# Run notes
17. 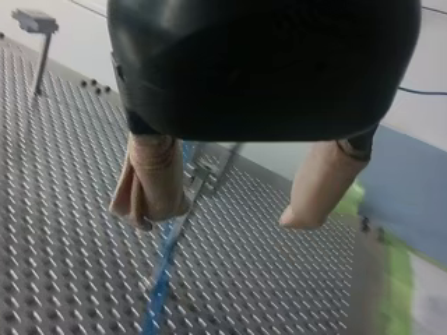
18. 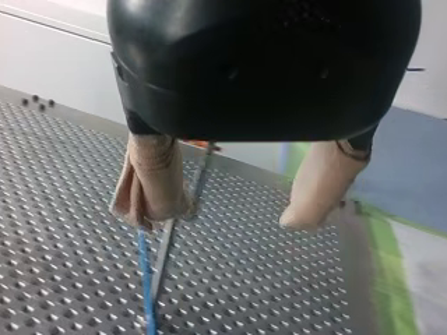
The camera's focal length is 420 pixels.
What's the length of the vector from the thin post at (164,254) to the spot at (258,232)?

About 8.7 inches, straight-line.

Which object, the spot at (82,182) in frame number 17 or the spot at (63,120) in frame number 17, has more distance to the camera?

I think the spot at (63,120) in frame number 17.

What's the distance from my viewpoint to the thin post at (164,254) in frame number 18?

The depth is 12.4 inches.

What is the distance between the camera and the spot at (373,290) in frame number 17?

Its depth is about 19.9 inches.

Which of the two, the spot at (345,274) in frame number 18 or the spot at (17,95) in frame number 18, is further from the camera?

The spot at (17,95) in frame number 18, by depth.

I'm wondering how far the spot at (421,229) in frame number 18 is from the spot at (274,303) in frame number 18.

Looks like 14.1 inches.

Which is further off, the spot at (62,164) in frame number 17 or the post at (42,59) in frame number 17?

My answer is the post at (42,59) in frame number 17.

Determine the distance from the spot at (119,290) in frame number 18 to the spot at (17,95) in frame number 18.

Roughly 18.9 inches in a straight line.

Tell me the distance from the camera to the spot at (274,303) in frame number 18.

About 15.9 inches from the camera.

